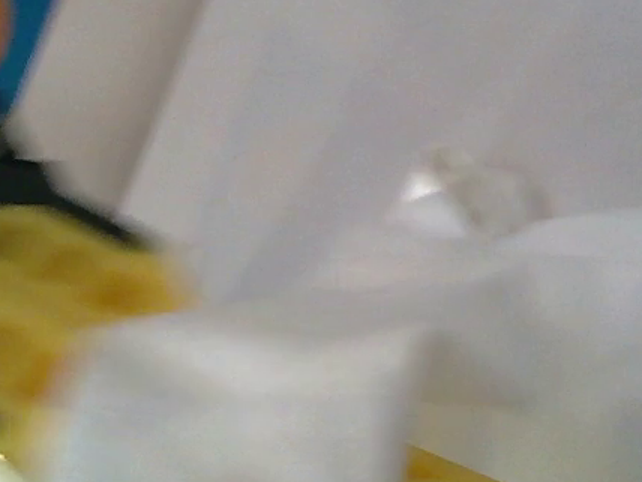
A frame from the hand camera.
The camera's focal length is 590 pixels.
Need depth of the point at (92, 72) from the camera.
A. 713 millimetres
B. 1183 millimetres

A.

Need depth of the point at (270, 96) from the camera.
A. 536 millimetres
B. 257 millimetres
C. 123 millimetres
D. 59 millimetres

A.

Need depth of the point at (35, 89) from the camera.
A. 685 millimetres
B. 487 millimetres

A.

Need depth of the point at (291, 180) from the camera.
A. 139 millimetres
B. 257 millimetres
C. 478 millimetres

C.

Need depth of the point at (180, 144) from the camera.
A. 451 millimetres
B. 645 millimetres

B.

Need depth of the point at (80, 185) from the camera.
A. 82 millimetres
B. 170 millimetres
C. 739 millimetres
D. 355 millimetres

C.

